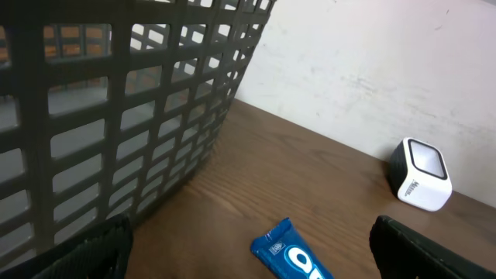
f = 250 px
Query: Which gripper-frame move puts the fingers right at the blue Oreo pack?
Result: Right 3.5 centimeters, down 15.4 centimeters, forward 12.2 centimeters
